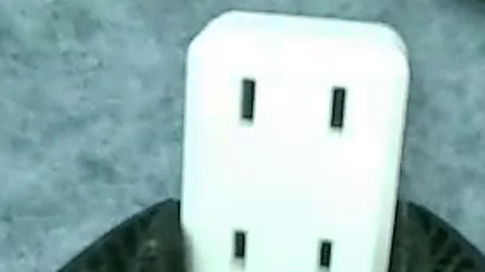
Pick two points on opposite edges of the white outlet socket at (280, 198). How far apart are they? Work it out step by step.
Physical span ≈ 3.0 cm
Endpoints: (182, 191), (395, 208)
Span in the image = √((395 - 182)² + (208 - 191)²) = 214 px
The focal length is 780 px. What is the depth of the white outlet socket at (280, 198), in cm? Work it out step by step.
Depth = focal length × physical span / span in the image = 780 × 3.0 / 214 = 10.9 cm
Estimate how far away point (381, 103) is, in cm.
10.2
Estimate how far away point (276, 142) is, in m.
0.11
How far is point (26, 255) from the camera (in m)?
0.13
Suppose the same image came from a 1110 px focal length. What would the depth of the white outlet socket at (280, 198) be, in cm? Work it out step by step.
Depth = focal length × physical span / span in the image = 1110 × 3.0 / 214 = 15.6 cm
